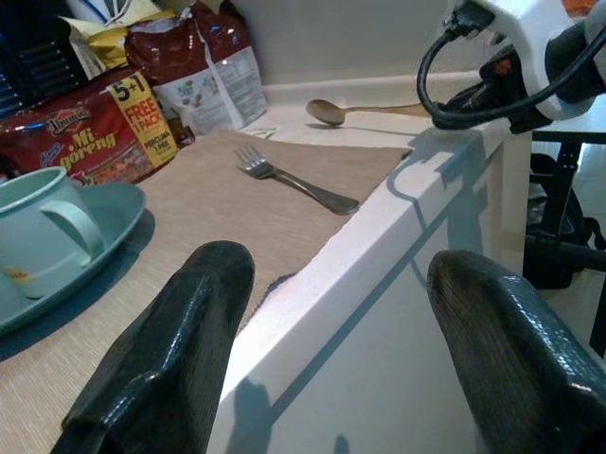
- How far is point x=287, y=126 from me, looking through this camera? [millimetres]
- About 529mm
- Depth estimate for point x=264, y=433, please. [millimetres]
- About 248mm
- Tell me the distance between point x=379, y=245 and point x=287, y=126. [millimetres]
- About 306mm
